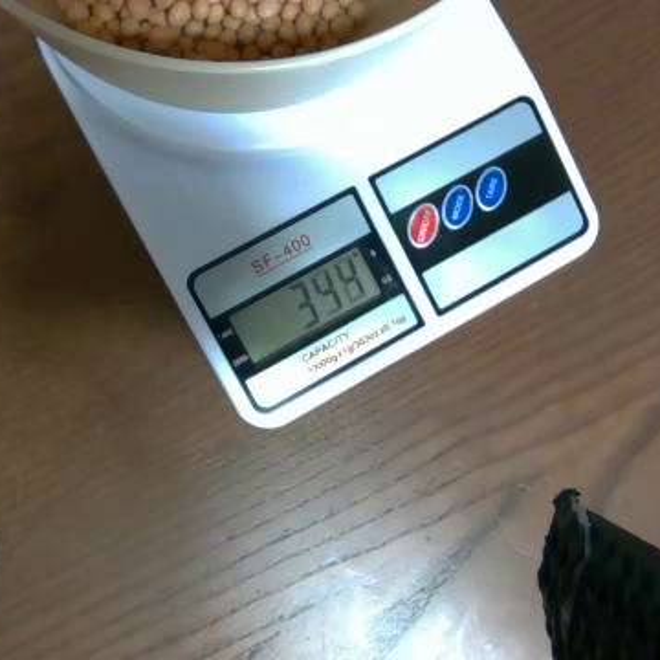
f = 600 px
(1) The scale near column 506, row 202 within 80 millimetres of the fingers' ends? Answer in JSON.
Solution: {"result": false}
